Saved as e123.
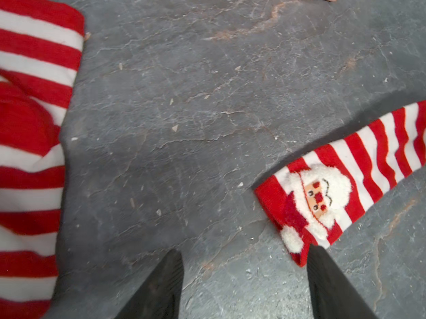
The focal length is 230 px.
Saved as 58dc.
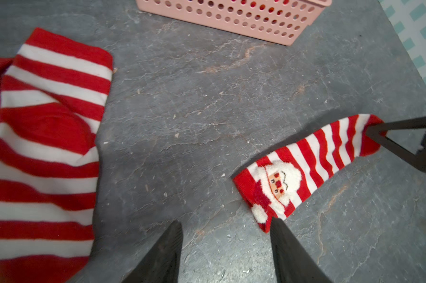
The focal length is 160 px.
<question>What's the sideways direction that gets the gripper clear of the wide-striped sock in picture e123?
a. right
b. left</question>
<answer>b</answer>
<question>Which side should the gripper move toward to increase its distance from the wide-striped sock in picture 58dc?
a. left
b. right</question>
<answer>a</answer>
